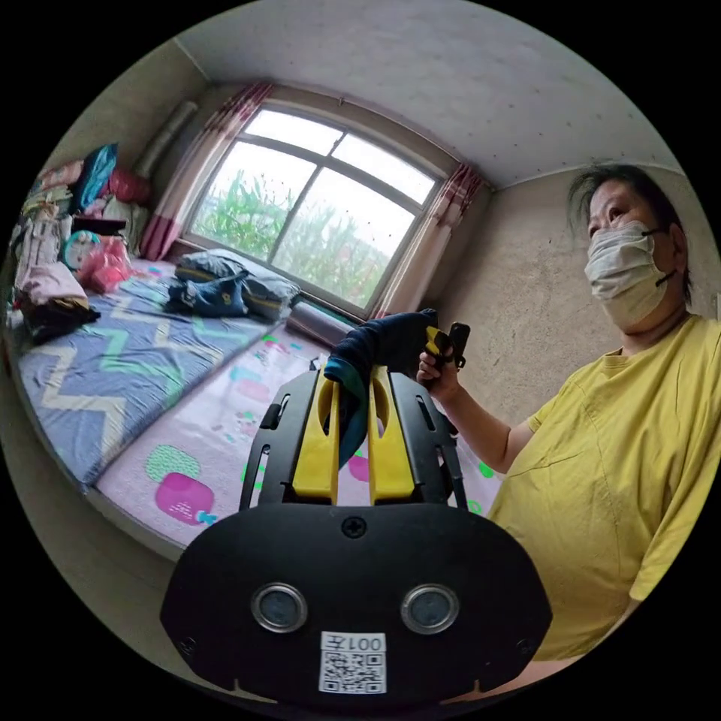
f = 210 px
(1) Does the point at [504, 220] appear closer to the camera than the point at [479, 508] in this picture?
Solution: No
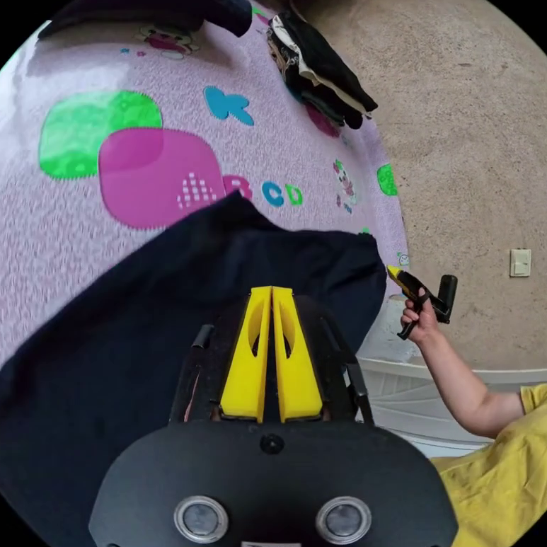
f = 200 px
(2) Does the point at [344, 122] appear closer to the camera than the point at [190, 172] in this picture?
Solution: No
